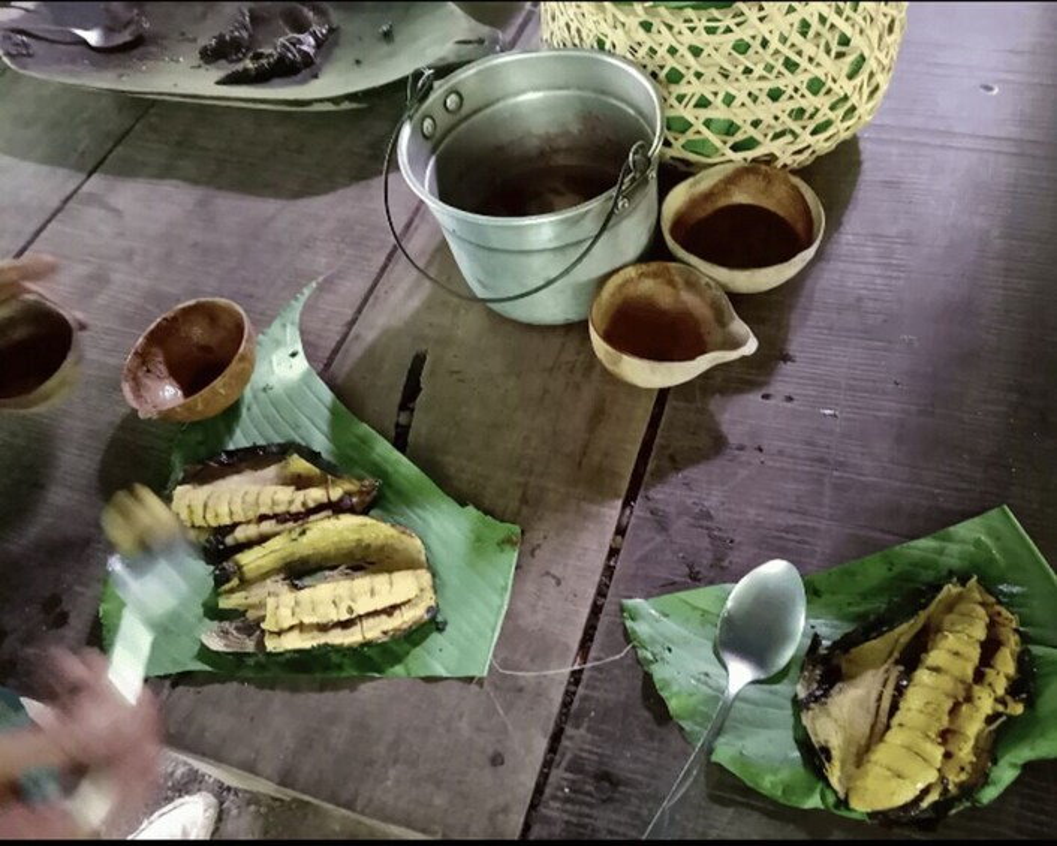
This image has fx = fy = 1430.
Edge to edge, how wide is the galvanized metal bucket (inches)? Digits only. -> 7.9
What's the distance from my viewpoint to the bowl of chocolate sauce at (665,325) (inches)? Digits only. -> 41.4
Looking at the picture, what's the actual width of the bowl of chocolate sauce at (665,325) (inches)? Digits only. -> 4.7
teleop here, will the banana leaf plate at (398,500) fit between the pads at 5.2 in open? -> No
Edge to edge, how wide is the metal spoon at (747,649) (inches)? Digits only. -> 1.9
